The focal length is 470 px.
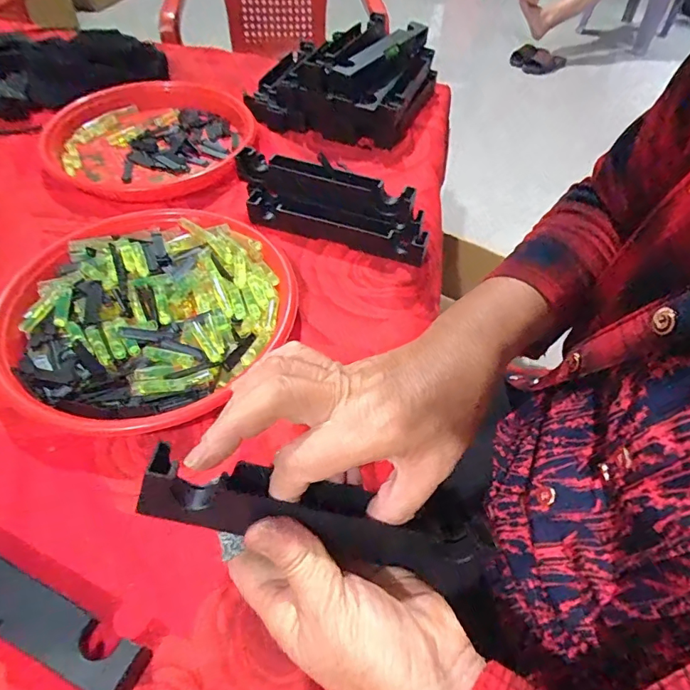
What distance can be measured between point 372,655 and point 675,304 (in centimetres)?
20.4

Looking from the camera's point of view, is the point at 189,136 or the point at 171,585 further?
the point at 189,136

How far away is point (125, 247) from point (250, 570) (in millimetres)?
332

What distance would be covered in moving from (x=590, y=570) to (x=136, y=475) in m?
0.304

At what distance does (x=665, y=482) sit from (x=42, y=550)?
1.223ft

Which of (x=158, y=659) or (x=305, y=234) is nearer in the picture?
(x=158, y=659)

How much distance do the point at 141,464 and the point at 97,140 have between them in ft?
1.488

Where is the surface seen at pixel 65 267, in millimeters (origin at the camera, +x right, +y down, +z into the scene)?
(-262, -72, 444)

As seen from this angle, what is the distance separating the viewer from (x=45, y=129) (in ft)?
1.968

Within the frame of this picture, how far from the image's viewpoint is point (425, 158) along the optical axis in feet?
2.049

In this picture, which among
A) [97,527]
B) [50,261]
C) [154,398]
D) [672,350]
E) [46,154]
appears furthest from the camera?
[46,154]

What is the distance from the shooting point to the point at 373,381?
0.250 m

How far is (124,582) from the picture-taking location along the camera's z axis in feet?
1.009

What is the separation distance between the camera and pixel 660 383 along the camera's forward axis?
221 mm

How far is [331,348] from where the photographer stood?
42.4 centimetres

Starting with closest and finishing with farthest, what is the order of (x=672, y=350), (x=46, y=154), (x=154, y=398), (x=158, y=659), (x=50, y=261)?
(x=672, y=350) → (x=158, y=659) → (x=154, y=398) → (x=50, y=261) → (x=46, y=154)

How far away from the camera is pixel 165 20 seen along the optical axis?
90.1cm

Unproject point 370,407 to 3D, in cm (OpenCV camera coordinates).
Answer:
(1.3, 3.1, 23.4)

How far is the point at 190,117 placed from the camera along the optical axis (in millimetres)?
636

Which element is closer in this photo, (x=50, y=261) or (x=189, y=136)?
(x=50, y=261)

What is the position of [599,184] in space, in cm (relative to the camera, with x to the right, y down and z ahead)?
(17.8, -11.3, 33.2)

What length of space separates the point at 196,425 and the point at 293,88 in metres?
0.460

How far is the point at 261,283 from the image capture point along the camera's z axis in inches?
17.27
